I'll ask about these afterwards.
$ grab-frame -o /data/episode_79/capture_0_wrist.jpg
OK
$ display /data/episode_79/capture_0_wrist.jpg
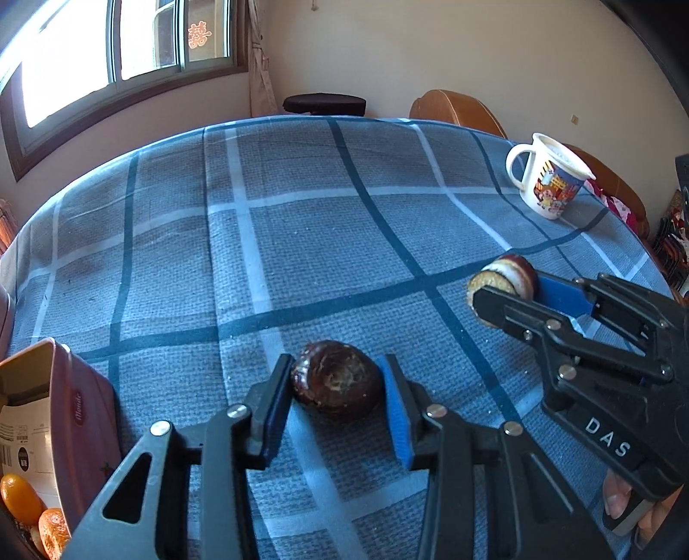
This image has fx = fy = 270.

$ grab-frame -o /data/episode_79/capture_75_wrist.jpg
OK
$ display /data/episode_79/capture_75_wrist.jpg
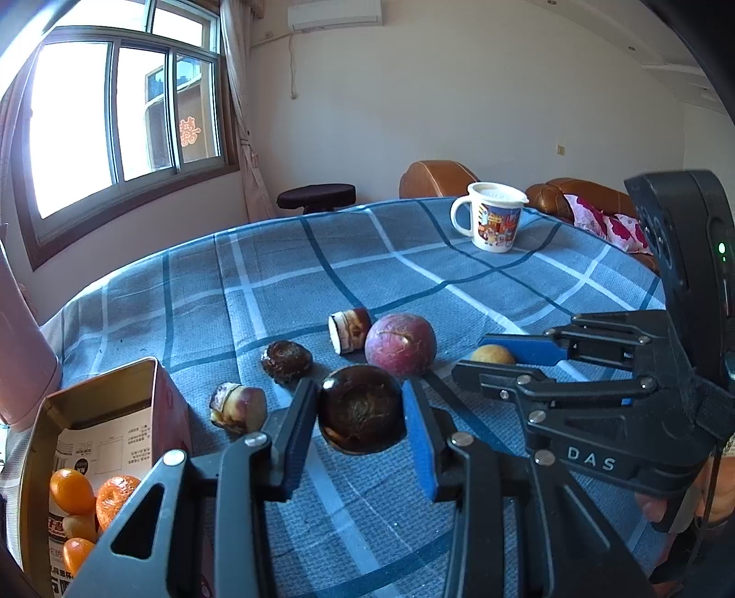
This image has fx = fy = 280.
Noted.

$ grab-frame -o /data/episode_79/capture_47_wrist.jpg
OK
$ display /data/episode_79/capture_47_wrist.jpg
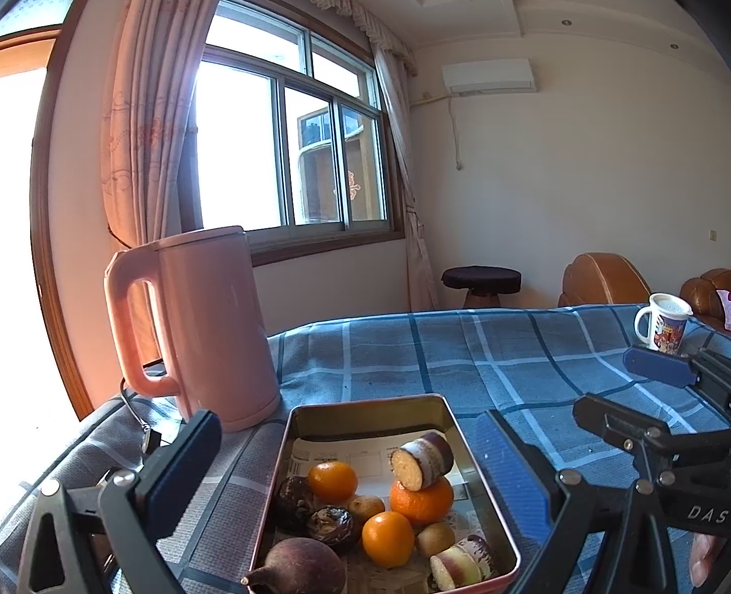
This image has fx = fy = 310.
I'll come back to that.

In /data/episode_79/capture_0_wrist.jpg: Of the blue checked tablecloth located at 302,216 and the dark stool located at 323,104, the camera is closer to the blue checked tablecloth.
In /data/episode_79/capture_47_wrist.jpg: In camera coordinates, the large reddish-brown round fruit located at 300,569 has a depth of 108 mm.
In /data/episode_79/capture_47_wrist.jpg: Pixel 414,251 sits 2476 mm from the camera.
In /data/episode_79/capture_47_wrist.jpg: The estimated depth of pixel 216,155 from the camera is 1099 mm.
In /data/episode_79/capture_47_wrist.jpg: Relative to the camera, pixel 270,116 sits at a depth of 1335 mm.
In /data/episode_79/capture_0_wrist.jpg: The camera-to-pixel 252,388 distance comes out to 93 mm.
